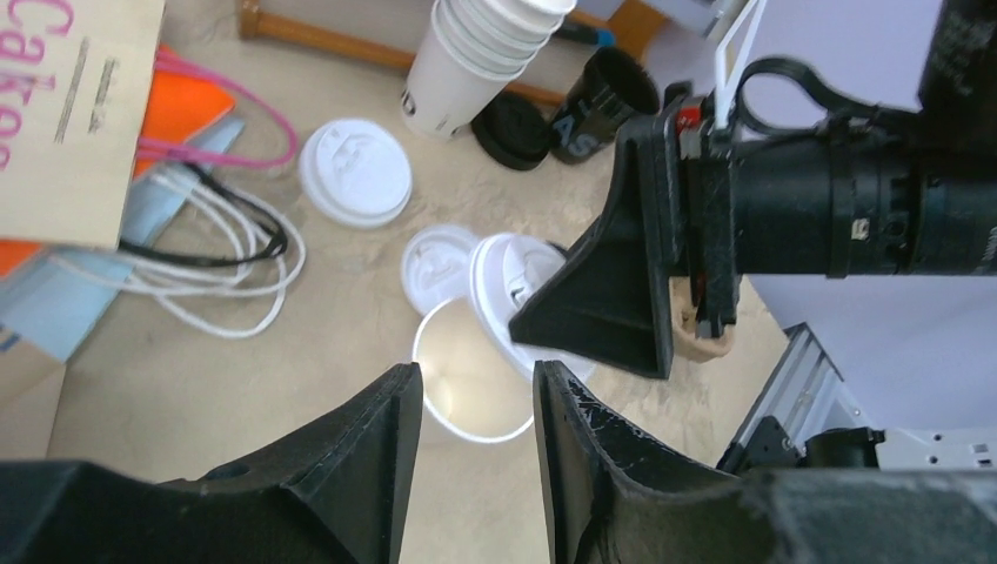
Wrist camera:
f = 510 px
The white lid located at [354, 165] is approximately 3 inches in width.
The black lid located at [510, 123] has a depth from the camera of 20 inches.
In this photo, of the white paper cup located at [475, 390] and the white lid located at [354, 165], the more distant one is the white lid.
